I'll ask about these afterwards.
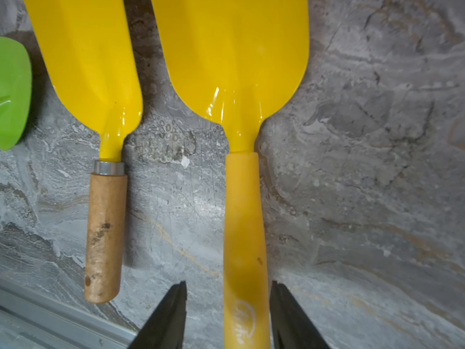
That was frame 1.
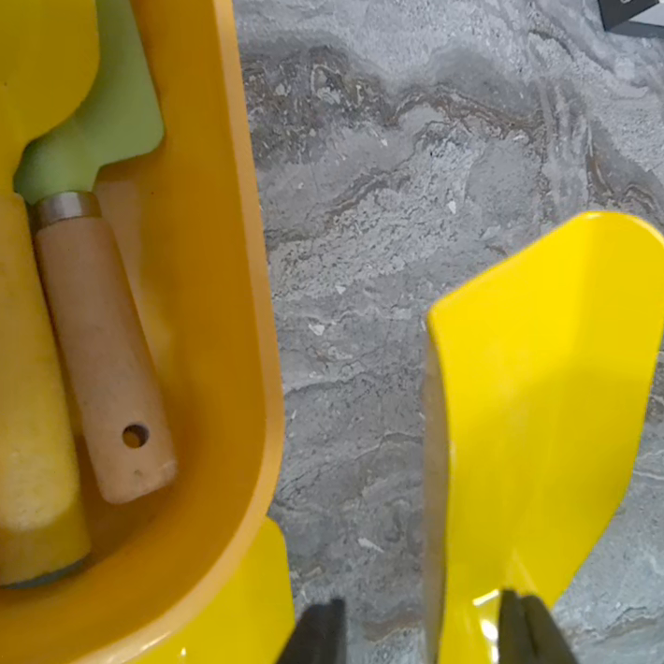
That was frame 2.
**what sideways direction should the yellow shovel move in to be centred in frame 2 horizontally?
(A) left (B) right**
A

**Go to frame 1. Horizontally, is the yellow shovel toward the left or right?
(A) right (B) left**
B

